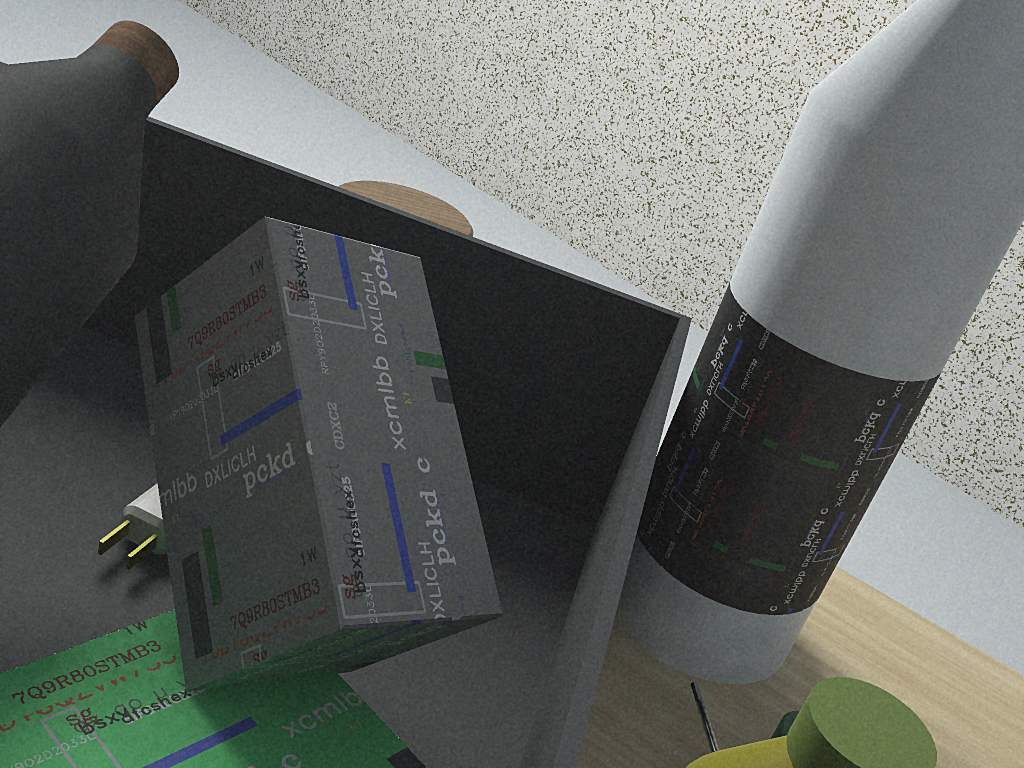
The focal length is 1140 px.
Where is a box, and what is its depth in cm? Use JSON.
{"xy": [308, 460], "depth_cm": 31.4}
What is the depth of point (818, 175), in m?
0.396
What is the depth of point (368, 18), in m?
3.705
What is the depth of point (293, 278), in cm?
33.6
